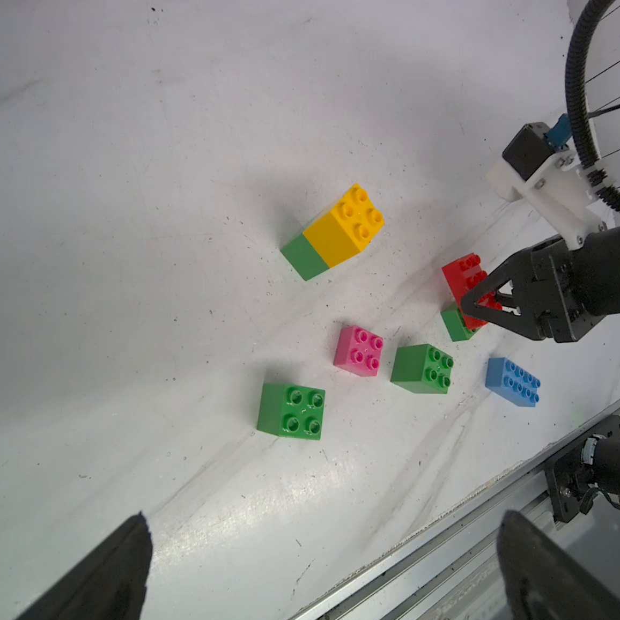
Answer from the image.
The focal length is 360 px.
(1) After exchanging the positions of the yellow cube near <347, 226> and the blue brick near <508, 378>, would the camera see the blue brick near <508, 378> as the nearer of the two?
Solution: yes
(2) Is the yellow cube near <347, 226>'s pixel column index in the image lower than the blue brick near <508, 378>'s?
Solution: yes
(3) Scanning the photo from top to bottom, which of the green cube near <289, 403> or the yellow cube near <347, 226> would you reach last?
Solution: the green cube
(4) If the blue brick near <508, 378> and the yellow cube near <347, 226> exchange spots in this image, where does the blue brick near <508, 378> sit relative to the yellow cube near <347, 226>, left or right?
Solution: left
(5) With equal real widths, which would appear narrower in the image: the blue brick near <508, 378> or the yellow cube near <347, 226>?
Solution: the blue brick
(6) If someone viewed this photo upside down, would the blue brick near <508, 378> look higher than the yellow cube near <347, 226> to them?
Solution: yes
